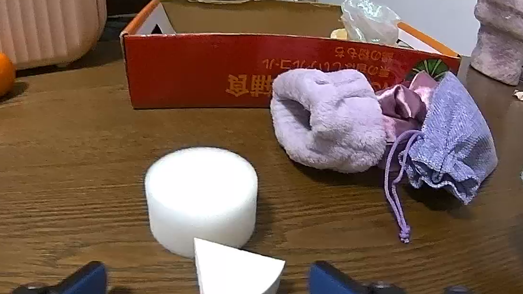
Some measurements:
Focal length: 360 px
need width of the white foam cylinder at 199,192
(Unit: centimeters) 5.4 cm
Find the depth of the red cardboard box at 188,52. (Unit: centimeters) 28.0 cm
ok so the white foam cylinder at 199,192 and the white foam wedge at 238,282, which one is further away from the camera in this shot The white foam cylinder
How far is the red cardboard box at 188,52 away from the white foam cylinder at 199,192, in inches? 6.1 in
